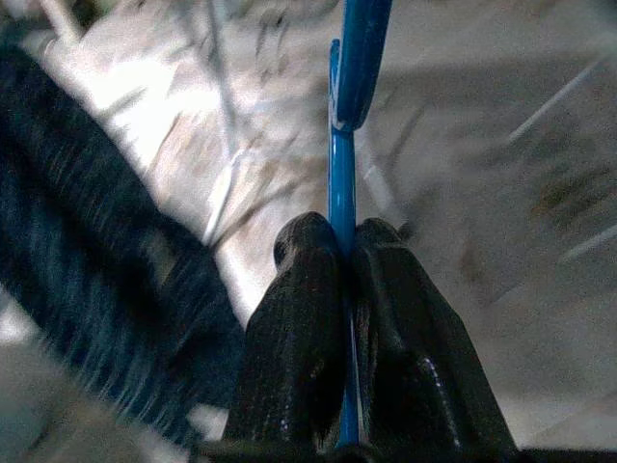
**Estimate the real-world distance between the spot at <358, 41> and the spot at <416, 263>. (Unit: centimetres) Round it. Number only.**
4

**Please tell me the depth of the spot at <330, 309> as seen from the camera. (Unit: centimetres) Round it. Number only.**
6

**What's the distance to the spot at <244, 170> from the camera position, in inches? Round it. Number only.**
45

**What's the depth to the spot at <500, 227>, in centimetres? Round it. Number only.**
92

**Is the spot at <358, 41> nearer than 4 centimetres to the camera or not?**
Nope

